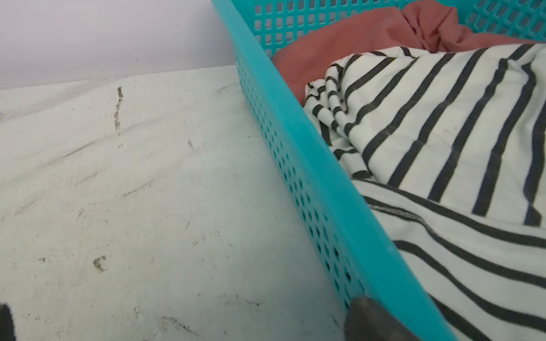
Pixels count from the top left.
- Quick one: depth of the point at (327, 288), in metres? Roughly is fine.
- around 0.23 m
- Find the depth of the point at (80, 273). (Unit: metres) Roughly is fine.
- around 0.20 m
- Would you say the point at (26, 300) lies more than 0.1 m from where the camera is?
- yes
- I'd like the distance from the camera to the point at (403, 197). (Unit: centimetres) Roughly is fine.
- around 21 cm
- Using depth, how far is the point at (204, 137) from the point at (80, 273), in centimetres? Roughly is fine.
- around 14 cm
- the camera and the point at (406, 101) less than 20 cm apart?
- no
